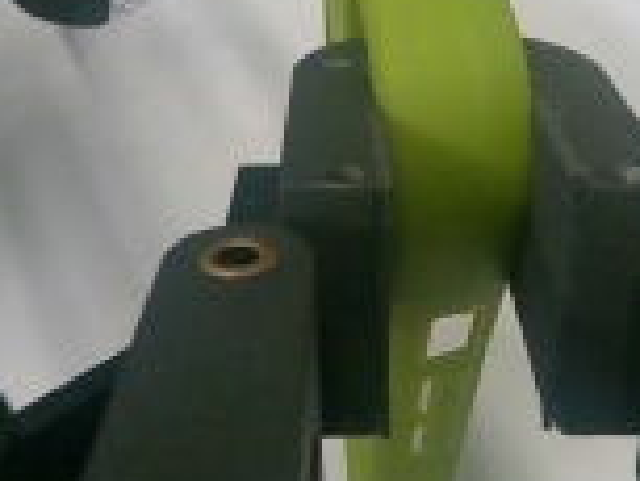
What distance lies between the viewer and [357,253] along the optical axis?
0.223 ft

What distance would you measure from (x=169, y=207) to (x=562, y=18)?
145mm

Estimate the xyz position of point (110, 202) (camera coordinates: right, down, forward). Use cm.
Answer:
(-7.2, -1.4, 32.3)

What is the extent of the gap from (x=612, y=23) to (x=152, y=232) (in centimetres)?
16.5

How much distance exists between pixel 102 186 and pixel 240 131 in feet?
0.179

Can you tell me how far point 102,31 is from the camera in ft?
1.212

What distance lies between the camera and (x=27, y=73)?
0.375 meters

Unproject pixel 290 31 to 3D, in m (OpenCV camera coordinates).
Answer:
(-0.010, -0.077, 0.328)

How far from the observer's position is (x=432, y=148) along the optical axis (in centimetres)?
7.5

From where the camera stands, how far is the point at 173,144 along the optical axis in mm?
324

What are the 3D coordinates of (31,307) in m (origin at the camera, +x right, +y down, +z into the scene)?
(-0.096, 0.021, 0.316)

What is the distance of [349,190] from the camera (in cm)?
6.5

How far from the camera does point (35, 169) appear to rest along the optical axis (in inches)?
13.60

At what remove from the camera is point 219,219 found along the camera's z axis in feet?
0.988

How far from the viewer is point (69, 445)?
0.219 feet

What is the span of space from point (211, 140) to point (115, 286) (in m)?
0.059

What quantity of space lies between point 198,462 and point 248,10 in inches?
12.08
